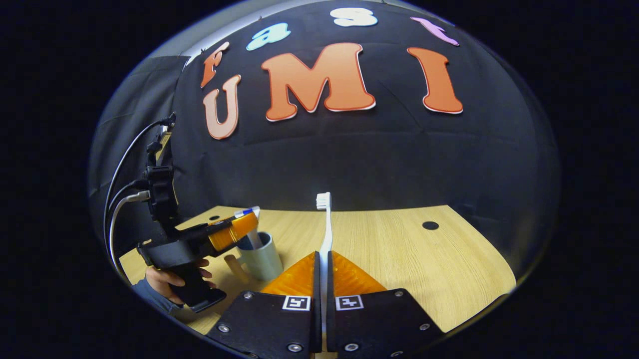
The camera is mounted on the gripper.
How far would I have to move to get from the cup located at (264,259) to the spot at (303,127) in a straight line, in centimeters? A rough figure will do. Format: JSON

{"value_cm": 43}

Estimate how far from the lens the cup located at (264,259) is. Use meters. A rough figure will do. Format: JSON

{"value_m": 0.25}

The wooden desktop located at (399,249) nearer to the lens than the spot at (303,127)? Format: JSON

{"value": true}

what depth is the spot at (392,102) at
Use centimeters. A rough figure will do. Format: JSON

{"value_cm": 37}

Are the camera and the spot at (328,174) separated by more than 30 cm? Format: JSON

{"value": true}

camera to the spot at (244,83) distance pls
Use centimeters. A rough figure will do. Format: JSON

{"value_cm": 47}

